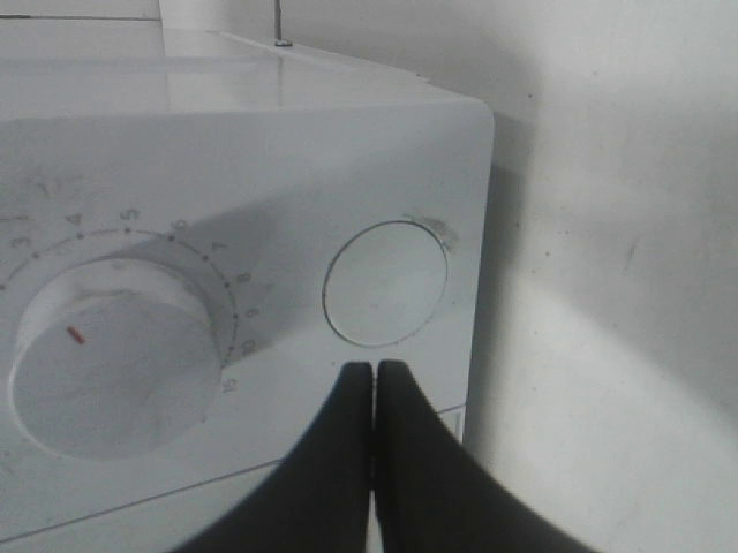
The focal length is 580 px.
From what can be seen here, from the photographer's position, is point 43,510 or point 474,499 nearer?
point 474,499

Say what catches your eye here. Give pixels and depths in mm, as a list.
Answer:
- round button (383, 285): 148 mm

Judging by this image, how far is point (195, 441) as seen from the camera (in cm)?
14.2

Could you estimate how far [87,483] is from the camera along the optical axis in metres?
0.134

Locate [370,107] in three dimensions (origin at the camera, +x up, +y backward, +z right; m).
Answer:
(0.033, -0.131, 0.000)

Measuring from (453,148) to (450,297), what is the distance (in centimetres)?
4.2

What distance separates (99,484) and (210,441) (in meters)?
0.026

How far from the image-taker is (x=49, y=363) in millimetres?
104

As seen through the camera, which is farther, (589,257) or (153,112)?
(589,257)

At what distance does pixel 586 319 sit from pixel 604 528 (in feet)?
0.181

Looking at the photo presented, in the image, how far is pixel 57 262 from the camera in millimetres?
114

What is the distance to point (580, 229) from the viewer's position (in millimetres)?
147

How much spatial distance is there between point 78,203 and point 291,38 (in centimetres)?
25.9

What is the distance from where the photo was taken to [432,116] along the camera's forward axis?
13.9cm

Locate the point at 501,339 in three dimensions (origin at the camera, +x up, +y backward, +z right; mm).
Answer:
(-27, -185, 42)

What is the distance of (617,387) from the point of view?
0.467 feet

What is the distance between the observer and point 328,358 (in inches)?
5.88

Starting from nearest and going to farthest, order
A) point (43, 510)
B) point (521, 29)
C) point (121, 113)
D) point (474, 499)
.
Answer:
1. point (474, 499)
2. point (121, 113)
3. point (43, 510)
4. point (521, 29)
